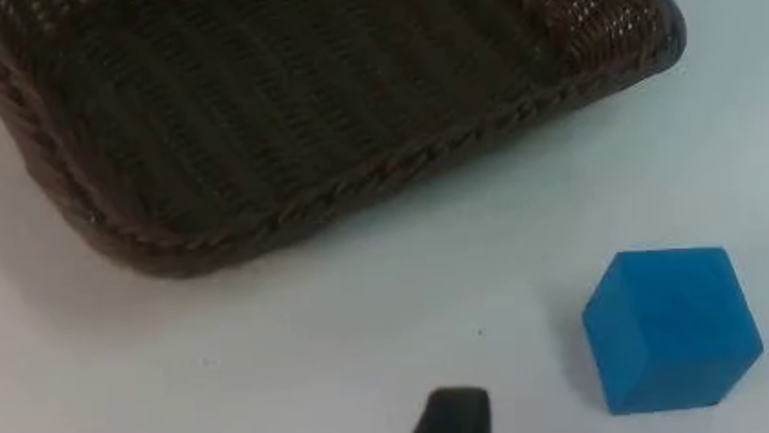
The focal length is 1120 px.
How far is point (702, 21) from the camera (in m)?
0.63
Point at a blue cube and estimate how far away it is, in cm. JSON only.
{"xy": [674, 340], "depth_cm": 42.8}
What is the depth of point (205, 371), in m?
0.43
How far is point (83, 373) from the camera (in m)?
0.42
